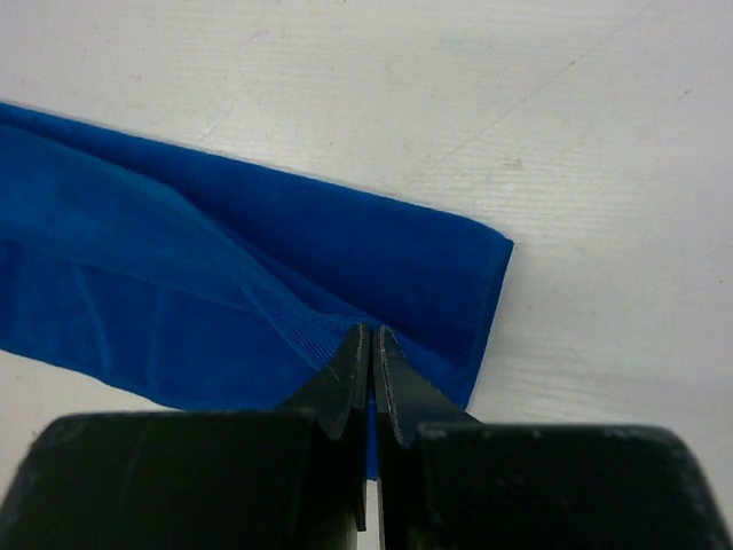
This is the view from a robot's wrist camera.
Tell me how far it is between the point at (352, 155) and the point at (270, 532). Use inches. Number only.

8.2

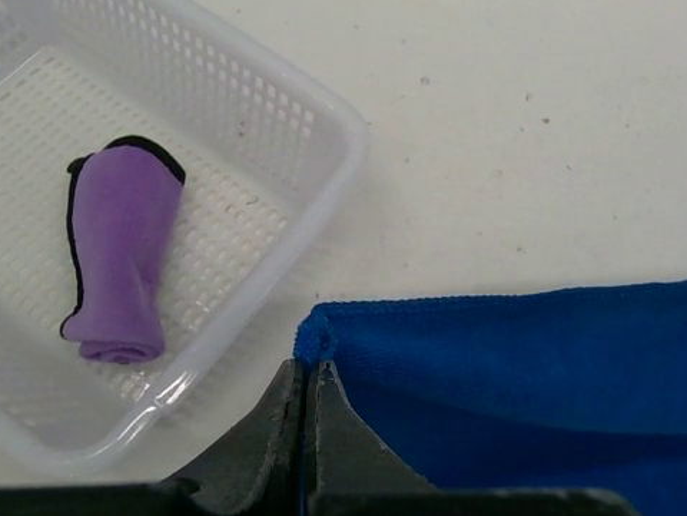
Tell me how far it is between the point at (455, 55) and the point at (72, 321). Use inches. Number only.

14.8

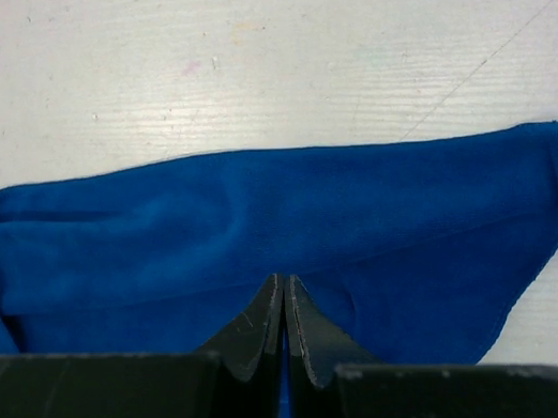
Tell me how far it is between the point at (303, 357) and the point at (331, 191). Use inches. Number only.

6.0

